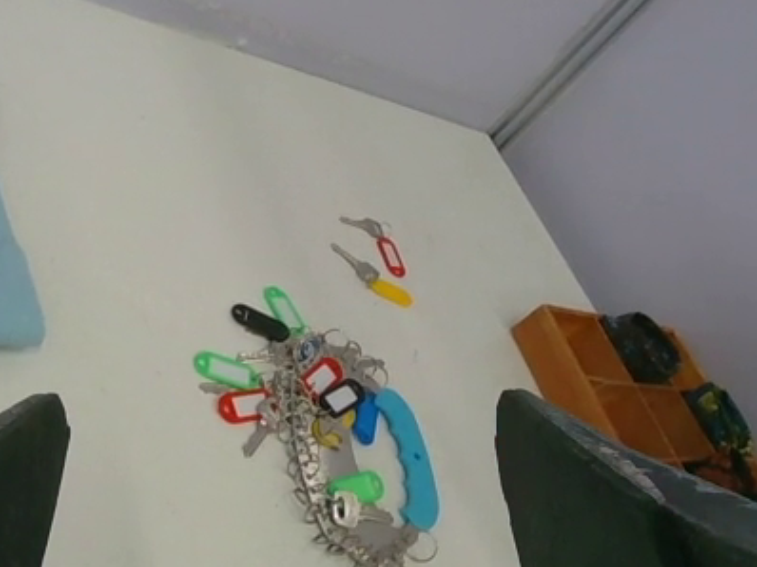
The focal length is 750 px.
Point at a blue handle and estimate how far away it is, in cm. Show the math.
Location: (419, 510)
Opposite edges: (393, 391), (426, 529)
Apparent span = sqrt((426 - 393)**2 + (529 - 391)**2) = 142 px
Real span ~ 11.1 cm
Depth = focal length * real span / apparent span = 750 * 11.1 / 142 = 58.6 cm
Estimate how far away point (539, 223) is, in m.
0.969
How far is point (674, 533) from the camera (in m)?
0.081
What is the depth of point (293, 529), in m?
0.476
